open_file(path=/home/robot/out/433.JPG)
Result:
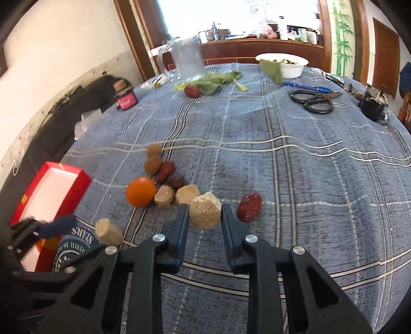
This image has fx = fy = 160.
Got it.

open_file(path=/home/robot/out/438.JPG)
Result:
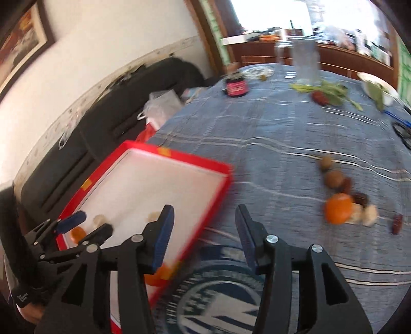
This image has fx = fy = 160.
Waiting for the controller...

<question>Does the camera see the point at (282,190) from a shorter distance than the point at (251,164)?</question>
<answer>Yes</answer>
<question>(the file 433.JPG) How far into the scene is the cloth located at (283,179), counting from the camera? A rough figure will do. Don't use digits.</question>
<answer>Fifteen centimetres</answer>
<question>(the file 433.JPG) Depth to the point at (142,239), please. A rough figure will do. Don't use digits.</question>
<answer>Fourteen centimetres</answer>
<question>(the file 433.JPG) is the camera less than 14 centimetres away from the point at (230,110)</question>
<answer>No</answer>
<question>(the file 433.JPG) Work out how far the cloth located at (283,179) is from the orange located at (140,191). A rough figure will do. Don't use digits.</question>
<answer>Fifteen centimetres</answer>
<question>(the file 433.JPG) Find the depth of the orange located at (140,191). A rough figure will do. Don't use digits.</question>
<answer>Fifteen centimetres</answer>
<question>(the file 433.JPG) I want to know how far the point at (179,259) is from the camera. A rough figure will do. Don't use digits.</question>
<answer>Seven centimetres</answer>
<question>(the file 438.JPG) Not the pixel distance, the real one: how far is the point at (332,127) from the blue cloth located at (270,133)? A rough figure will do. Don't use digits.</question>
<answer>Twelve centimetres</answer>
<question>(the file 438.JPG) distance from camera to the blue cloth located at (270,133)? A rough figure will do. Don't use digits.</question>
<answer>Twenty-four centimetres</answer>
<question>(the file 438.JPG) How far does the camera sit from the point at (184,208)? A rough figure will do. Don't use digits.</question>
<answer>Twenty centimetres</answer>
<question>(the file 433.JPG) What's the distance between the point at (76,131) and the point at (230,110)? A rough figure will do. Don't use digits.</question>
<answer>Eighty-one centimetres</answer>
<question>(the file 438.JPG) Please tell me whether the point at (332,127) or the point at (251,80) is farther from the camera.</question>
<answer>The point at (251,80)</answer>
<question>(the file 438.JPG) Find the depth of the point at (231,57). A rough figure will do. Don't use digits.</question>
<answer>One hundred two centimetres</answer>
